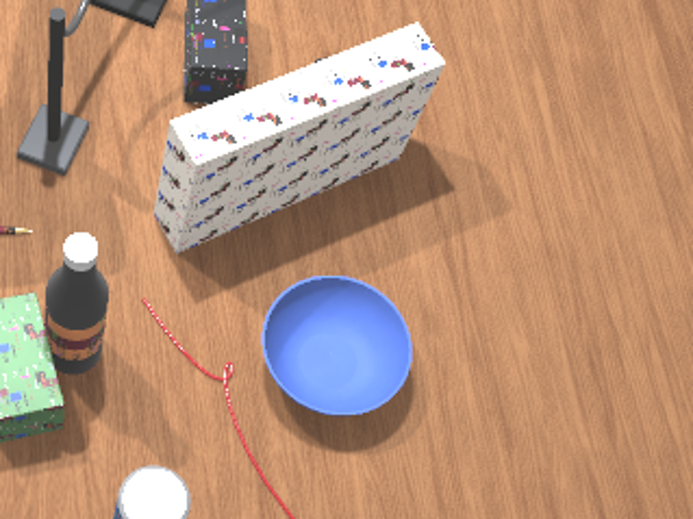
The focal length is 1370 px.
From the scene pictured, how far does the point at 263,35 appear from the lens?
1609 mm

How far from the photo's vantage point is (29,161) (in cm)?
146.8

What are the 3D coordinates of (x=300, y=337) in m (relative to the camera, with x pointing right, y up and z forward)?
(-0.048, -0.082, 1.442)

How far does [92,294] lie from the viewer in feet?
4.064

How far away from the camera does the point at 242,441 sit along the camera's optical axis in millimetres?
1379

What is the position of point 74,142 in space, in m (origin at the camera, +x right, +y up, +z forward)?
(-0.295, 0.129, 1.478)

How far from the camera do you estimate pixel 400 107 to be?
1.443 meters

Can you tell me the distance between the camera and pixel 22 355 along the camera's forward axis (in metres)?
1.298

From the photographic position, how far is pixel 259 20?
161.8 centimetres

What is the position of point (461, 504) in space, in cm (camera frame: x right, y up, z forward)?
(11.5, -24.8, 140.3)

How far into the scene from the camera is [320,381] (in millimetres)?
1426

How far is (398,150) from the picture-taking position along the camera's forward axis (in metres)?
1.548
